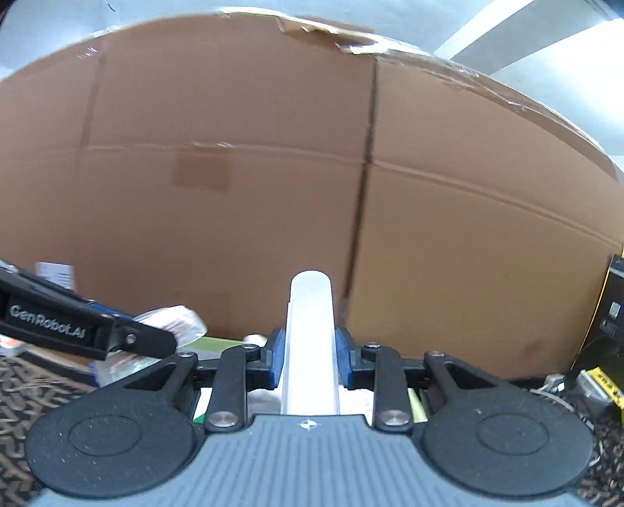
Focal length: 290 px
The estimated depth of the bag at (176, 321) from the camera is 0.159 metres.
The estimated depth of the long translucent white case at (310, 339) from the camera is 0.121 metres.
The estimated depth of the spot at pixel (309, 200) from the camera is 0.298 metres.
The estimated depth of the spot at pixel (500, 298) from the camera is 0.339 metres.
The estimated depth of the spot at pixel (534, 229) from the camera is 0.317 metres.
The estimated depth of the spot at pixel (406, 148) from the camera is 0.289 metres.
